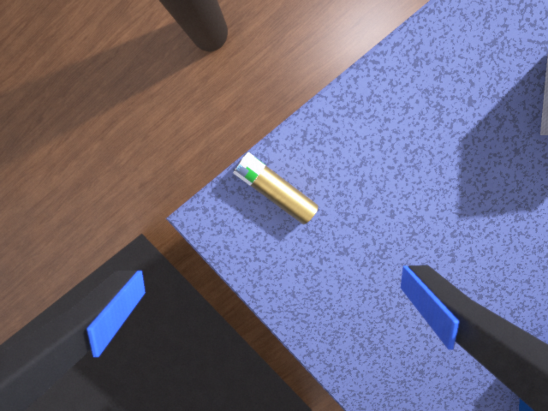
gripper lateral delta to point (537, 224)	right: 6.4 inches
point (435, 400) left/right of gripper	right
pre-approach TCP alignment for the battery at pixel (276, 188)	right: 0.1 inches and up: 1.2 inches
